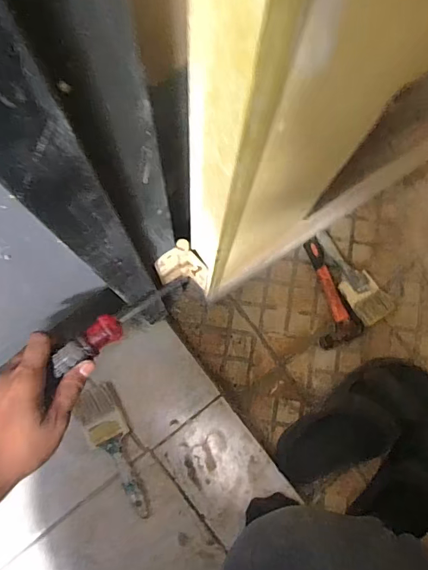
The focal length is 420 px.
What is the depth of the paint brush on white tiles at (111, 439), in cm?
65.3
